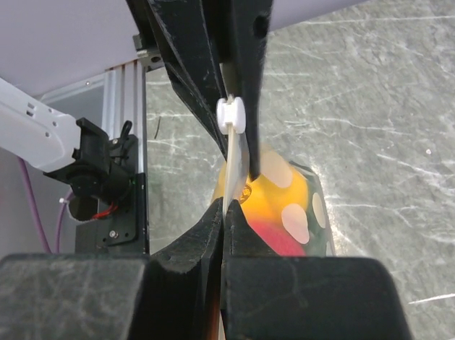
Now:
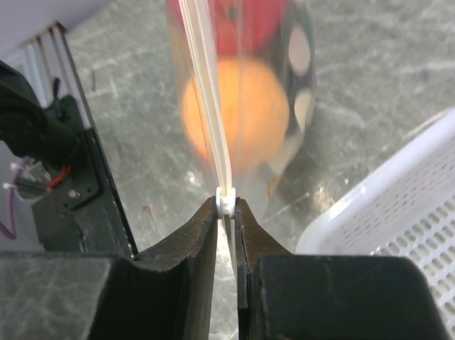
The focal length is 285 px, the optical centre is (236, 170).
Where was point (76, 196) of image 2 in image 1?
[114, 236]
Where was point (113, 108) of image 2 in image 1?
[167, 163]
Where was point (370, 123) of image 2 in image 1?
hidden
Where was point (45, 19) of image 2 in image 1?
[133, 53]
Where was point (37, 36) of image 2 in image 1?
[123, 64]
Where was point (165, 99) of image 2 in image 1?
[213, 174]
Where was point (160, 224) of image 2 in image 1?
hidden
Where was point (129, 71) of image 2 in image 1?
[190, 132]
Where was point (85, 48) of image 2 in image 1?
[159, 93]
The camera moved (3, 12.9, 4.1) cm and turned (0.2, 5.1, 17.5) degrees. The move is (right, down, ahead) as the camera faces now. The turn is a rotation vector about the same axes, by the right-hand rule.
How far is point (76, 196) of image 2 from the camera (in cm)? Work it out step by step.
In image 1: (114, 236)
Lens distortion: small
Corrected for the turn = (114, 236) rotated by (-0.2, -5.1, -17.5) degrees = (110, 279)
Shift in y = 279 - 196 = 83 px
Pixels from centre = 279 - 170 = 109 px
Depth = (focal length · move down - pixels from centre · move ahead) / shift = (285 · 12.9 - 109 · 4.1) / 83 = (3676.5 - 446.9) / 83 = 3229.6 / 83 = 38.9 cm
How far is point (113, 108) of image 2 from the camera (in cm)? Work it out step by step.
In image 1: (167, 163)
Lens distortion: small
Corrected for the turn = (167, 163) rotated by (-0.2, -5.1, -17.5) degrees = (141, 189)
Shift in y = 189 - 108 = 81 px
Pixels from centre = 189 - 170 = 19 px
Depth = (focal length · move down - pixels from centre · move ahead) / shift = (285 · 12.9 - 19 · 4.1) / 81 = (3676.5 - 77.9) / 81 = 3598.6 / 81 = 44.4 cm
